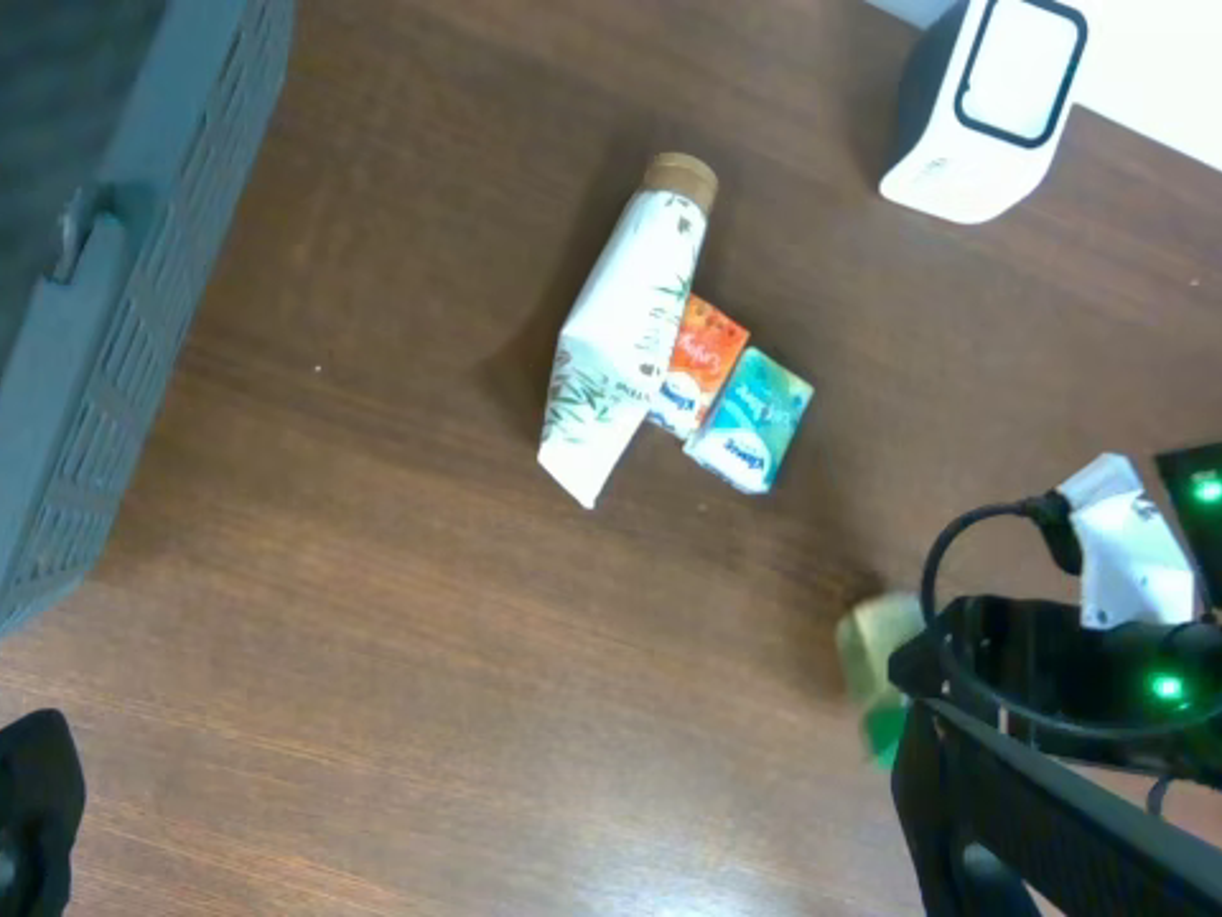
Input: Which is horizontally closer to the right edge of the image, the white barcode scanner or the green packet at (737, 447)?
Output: the white barcode scanner
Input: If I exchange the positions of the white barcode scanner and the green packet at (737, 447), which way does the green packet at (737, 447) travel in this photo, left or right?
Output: right
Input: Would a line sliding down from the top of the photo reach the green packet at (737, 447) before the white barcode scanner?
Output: no
